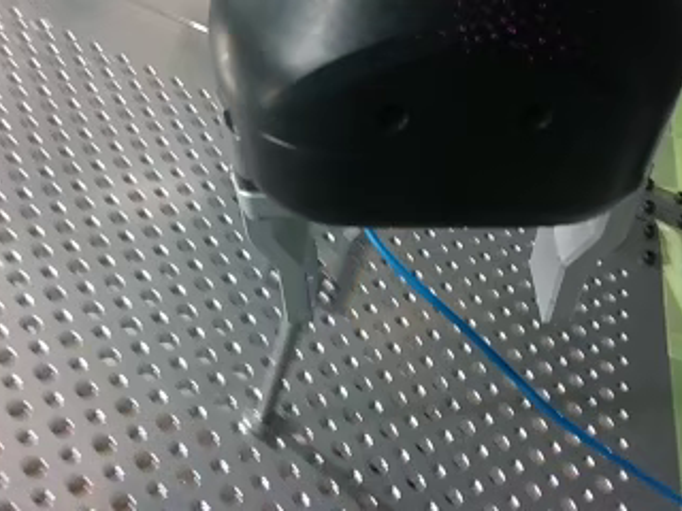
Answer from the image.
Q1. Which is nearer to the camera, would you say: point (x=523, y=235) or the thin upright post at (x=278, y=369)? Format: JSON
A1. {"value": "thin upright post at (x=278, y=369)"}

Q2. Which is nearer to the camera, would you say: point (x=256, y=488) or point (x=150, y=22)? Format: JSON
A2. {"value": "point (x=256, y=488)"}

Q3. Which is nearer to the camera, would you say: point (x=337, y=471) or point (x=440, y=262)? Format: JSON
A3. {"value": "point (x=337, y=471)"}

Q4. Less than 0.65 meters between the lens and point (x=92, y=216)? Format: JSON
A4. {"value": true}

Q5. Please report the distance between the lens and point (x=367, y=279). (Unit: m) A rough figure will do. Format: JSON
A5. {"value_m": 0.39}

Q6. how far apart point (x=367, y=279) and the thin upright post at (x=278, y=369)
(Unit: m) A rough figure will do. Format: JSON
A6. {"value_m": 0.12}

